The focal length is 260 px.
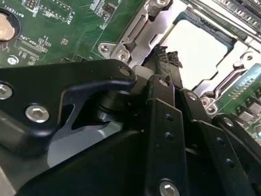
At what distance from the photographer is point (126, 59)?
0.173 m

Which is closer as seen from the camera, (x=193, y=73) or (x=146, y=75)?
(x=146, y=75)

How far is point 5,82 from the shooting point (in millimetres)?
76

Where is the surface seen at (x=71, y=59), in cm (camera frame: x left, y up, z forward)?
(4.2, 2.7, 18.6)

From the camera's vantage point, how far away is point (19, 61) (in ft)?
0.630

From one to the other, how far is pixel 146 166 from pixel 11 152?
36 mm

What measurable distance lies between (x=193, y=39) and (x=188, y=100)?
54 millimetres

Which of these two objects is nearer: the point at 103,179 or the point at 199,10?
the point at 103,179

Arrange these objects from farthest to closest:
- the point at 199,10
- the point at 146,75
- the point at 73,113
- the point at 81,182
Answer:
the point at 199,10, the point at 146,75, the point at 73,113, the point at 81,182

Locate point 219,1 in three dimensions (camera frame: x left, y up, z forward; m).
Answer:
(-0.053, 0.057, 0.148)

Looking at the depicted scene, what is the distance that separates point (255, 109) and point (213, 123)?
90 mm

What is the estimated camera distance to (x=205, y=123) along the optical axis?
10.1cm

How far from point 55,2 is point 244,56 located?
0.125m

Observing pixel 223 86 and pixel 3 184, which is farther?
pixel 223 86

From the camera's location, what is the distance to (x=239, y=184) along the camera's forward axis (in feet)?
0.247

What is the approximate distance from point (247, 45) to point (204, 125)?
0.088 meters

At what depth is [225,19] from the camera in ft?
0.504

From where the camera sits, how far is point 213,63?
0.167m

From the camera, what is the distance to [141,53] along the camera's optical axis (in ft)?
0.554

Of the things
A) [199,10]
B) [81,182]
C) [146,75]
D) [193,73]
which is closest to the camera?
[81,182]

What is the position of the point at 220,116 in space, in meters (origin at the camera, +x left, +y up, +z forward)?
(-0.041, -0.009, 0.118)

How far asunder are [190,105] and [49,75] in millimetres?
62

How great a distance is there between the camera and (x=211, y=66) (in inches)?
6.64
